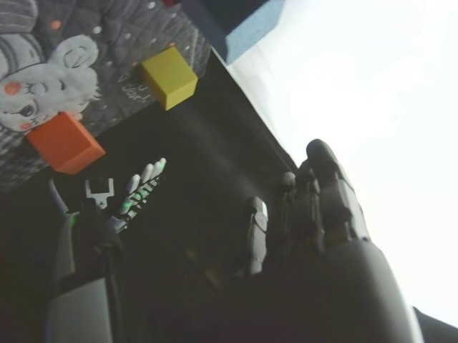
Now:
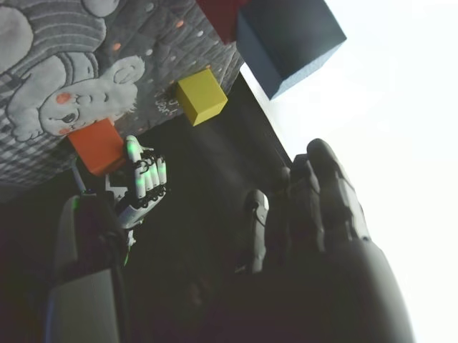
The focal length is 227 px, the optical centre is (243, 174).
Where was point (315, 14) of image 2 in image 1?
out of view
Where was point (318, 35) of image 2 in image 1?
out of view
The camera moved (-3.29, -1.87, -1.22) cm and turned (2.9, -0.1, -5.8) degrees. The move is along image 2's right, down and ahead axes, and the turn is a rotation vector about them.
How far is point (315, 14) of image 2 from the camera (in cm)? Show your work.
In image 1: out of view, so can't triangulate
Depth ≈ 15.9 cm
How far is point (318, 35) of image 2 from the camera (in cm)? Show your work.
In image 1: out of view, so can't triangulate
Depth ≈ 16.0 cm
